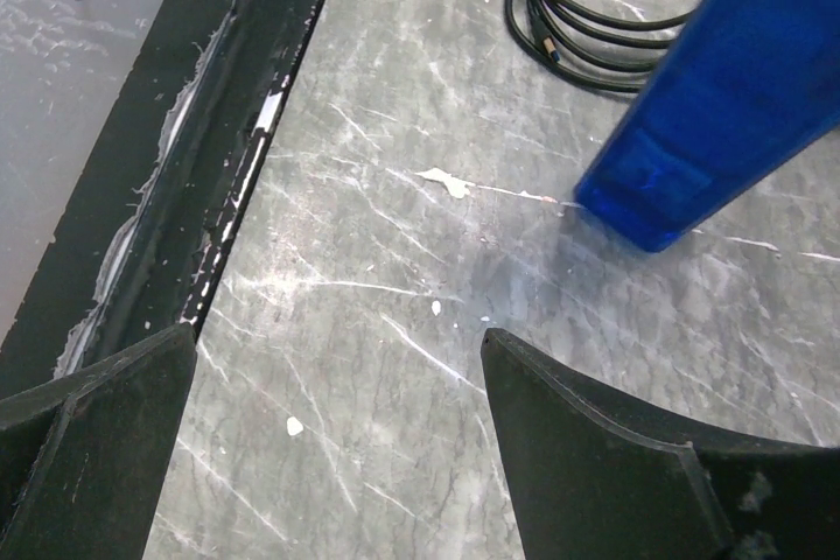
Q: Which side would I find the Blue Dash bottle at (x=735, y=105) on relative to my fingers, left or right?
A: right
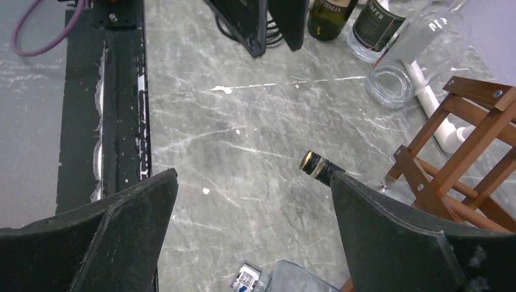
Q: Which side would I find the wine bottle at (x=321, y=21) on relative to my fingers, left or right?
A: right
